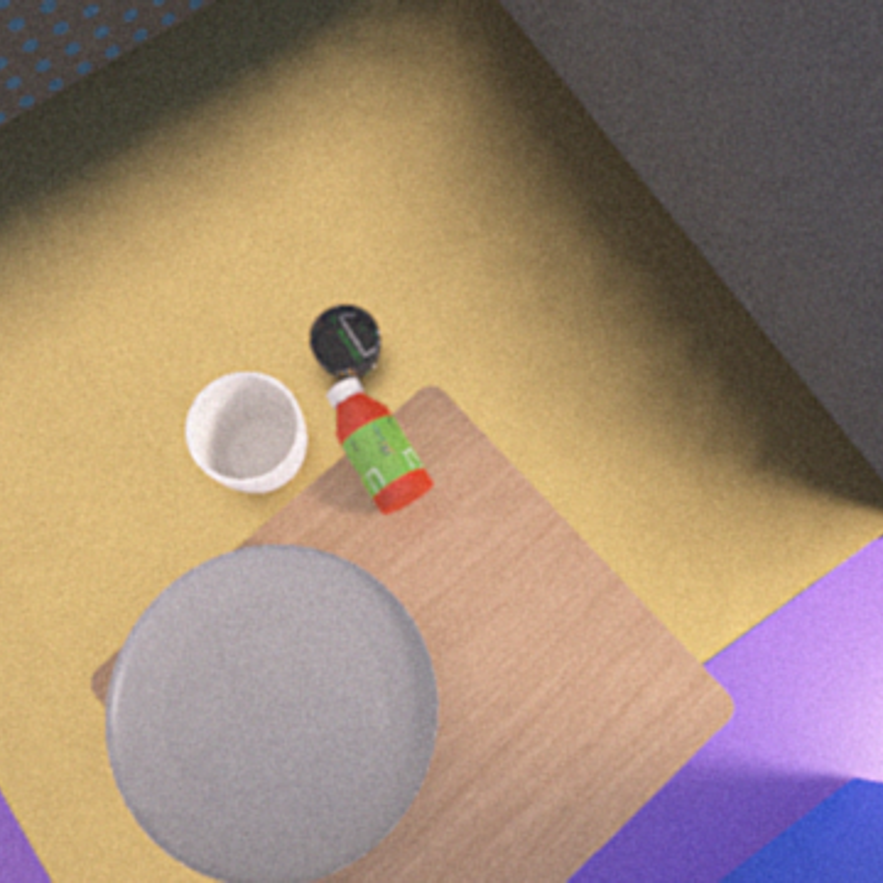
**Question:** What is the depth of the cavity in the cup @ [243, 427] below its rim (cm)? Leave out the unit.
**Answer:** 8.9

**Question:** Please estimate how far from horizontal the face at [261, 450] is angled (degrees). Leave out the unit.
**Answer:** 0

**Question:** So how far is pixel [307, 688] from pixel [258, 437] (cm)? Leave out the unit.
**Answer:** 22.2

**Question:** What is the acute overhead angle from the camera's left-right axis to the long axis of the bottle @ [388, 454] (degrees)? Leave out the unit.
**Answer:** 59

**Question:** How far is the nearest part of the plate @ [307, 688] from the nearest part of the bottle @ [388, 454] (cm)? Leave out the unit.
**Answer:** 4.7

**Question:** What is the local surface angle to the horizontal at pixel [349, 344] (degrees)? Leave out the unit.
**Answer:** 0

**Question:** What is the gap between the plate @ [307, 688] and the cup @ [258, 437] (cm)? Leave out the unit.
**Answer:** 4.5

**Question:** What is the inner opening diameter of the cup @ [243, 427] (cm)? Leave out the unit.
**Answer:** 8.7

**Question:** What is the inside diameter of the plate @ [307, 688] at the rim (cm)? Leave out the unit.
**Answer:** 26.9

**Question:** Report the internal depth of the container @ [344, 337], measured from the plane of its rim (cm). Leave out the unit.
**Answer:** 3.3

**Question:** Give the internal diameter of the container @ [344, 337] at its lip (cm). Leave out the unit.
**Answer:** 6.1

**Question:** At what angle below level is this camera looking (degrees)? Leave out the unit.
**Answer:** 76

